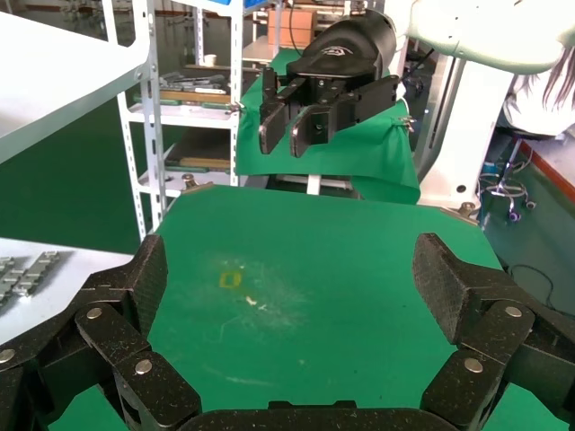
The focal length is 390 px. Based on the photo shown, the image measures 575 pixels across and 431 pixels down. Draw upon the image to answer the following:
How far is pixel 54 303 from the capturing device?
2.012 feet

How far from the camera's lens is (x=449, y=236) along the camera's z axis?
694 mm

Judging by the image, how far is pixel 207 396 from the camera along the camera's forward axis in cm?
40.7

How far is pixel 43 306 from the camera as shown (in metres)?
0.605

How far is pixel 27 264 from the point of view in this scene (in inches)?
26.85

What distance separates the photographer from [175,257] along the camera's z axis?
0.586 meters
